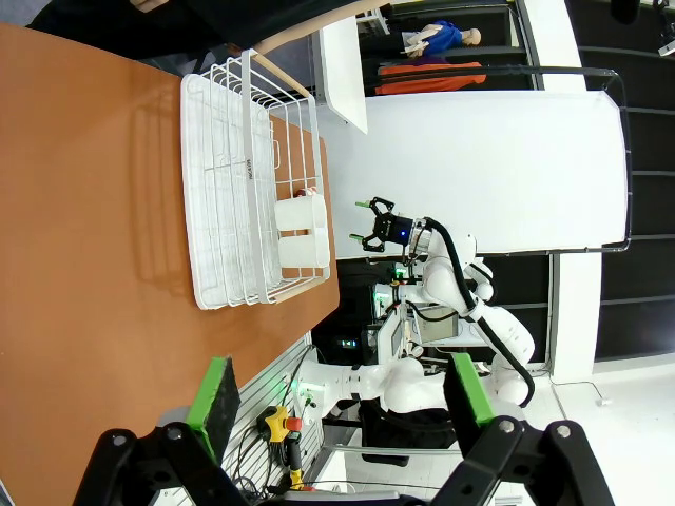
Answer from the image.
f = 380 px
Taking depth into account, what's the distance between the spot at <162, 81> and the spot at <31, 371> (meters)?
0.468

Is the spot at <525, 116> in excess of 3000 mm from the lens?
No.

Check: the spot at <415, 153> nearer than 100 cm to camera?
No.

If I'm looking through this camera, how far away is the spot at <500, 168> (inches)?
68.6

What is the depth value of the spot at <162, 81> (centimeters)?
52.9

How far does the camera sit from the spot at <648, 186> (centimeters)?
269.6

